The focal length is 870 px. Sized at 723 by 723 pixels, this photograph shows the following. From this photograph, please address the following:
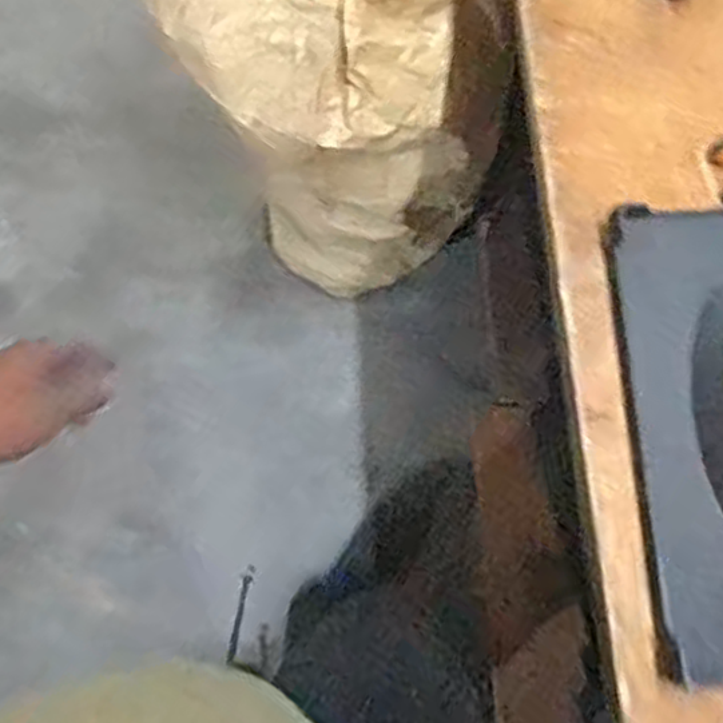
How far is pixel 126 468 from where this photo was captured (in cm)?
140.2

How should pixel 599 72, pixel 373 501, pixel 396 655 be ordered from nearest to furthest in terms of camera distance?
pixel 599 72, pixel 396 655, pixel 373 501

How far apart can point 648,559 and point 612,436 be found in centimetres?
7.7

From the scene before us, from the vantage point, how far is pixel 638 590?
0.58 meters

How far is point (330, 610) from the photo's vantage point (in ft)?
4.24

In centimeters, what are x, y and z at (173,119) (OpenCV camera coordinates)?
(-32.5, -42.0, 147.5)

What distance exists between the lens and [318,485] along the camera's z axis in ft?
4.60

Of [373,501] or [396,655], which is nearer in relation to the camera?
[396,655]

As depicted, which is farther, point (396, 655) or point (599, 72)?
point (396, 655)

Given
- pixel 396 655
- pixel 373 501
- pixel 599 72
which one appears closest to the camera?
pixel 599 72

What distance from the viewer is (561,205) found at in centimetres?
62.7

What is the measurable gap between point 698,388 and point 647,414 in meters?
0.04

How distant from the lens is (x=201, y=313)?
144.9cm

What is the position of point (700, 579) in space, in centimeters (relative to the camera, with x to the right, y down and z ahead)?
(21.3, 13.0, 56.9)

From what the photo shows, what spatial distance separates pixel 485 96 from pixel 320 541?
737 mm

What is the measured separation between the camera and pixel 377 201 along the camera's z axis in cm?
106.6

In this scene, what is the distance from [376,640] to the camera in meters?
1.24

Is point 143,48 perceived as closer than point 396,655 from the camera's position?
No

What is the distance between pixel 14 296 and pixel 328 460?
561 millimetres

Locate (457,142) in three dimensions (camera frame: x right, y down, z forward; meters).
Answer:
(0.113, -0.256, 0.979)

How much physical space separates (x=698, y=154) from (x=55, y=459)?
3.508 ft

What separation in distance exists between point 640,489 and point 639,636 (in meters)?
0.09

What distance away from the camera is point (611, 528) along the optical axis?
23.27 inches
